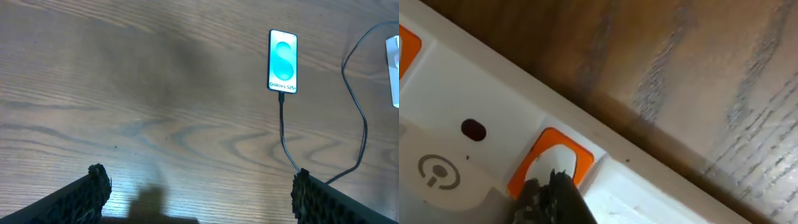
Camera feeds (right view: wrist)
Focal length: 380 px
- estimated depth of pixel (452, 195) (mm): 77
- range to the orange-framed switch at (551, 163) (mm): 106
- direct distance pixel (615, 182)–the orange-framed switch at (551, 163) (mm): 18
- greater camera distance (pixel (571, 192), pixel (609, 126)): pixel (609, 126)
